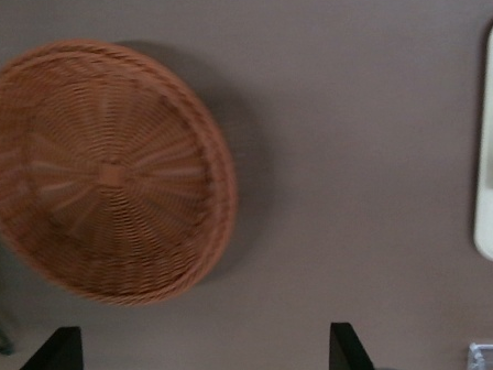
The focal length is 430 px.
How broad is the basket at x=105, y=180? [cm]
28.8
